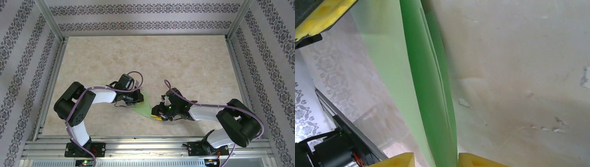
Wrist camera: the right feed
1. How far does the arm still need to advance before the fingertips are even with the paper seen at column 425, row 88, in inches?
0.6 inches.
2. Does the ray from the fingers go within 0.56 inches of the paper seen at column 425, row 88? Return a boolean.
False
